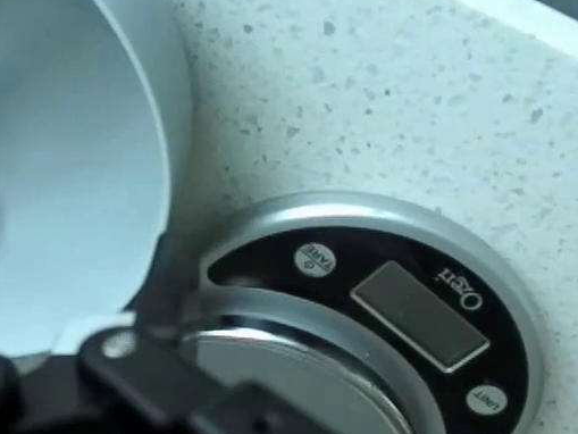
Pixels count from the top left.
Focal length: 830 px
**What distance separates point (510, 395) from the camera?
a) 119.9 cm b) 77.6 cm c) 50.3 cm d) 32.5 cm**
d

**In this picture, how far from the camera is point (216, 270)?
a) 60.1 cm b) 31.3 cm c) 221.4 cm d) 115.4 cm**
b

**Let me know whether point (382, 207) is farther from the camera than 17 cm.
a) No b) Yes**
b

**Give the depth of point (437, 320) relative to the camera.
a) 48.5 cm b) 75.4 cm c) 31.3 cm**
c

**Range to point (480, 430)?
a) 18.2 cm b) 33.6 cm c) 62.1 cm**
b

